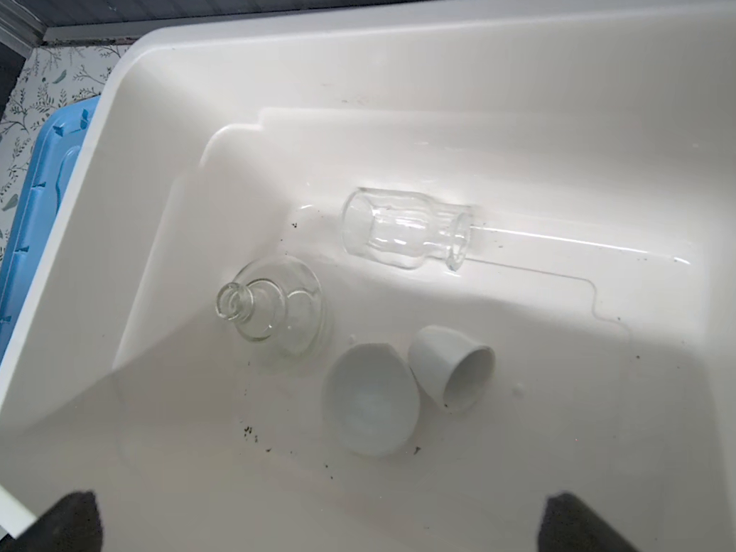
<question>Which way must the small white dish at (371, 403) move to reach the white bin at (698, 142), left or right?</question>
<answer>right</answer>
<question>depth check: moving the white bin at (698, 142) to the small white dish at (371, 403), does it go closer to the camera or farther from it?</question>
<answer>farther</answer>
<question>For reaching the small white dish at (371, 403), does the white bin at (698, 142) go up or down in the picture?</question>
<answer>down</answer>
